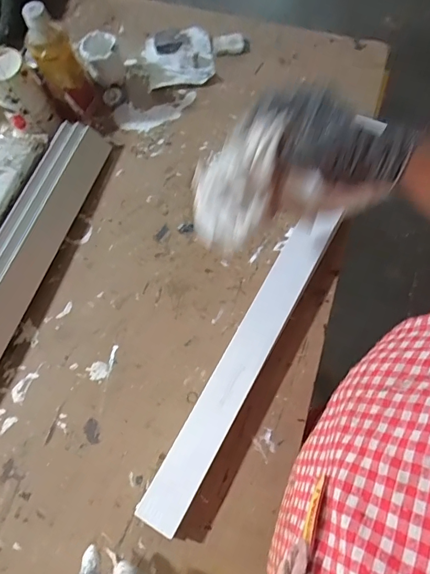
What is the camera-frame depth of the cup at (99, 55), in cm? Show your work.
Edges: (93, 31), (109, 87)
Physical size across the line of sight: about 10.1 cm
Apparent size = sqrt((109 - 93)^2 + (87 - 31)^2) = 58 px
Focal length: about 410 px
Depth = focal length * physical size / apparent size = 410 * 10.1 / 58 = 71.4 cm
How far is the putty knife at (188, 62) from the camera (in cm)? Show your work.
Edges: (140, 55), (248, 44)
Physical size across the line of sight: about 19.6 cm
Apparent size = sqrt((248 - 140)^2 + (55 - 44)^2) = 109 px
Depth = focal length * physical size / apparent size = 410 * 19.6 / 109 = 73.7 cm
